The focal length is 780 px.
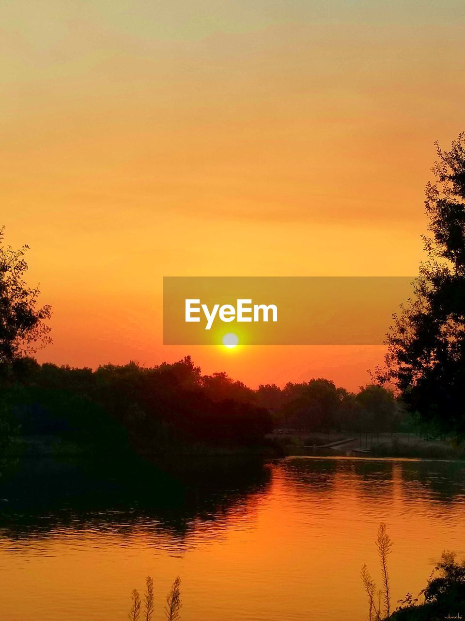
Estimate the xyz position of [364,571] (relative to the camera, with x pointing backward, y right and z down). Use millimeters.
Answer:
(-20188, 3402, 6735)

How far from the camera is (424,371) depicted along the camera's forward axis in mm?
38500

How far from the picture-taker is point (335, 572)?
4334 centimetres

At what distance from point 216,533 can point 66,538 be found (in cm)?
1092

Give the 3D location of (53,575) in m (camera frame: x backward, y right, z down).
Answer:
(-40.84, -9.39, 13.85)

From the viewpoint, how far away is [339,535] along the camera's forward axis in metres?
56.4

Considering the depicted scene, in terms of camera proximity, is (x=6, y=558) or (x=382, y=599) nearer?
(x=382, y=599)

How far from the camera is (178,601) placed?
1589 centimetres

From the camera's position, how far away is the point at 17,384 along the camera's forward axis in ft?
129

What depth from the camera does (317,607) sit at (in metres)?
35.2

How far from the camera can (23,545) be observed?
163 feet

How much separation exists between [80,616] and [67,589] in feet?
18.2

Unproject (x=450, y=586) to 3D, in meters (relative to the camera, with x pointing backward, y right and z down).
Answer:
(-27.92, 7.79, 9.87)

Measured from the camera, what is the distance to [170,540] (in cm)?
5269

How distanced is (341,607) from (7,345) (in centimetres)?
1968

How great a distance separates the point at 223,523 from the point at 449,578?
106ft

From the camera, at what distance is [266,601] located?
118 feet

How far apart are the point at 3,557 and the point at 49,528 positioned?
11.8 meters

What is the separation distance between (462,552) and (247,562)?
1395cm

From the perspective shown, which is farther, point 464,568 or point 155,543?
point 155,543

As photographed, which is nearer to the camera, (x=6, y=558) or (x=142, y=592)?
(x=142, y=592)

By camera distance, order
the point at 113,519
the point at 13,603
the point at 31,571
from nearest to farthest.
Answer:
the point at 13,603 < the point at 31,571 < the point at 113,519

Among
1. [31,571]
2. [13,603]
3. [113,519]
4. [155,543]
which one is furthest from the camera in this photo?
[113,519]
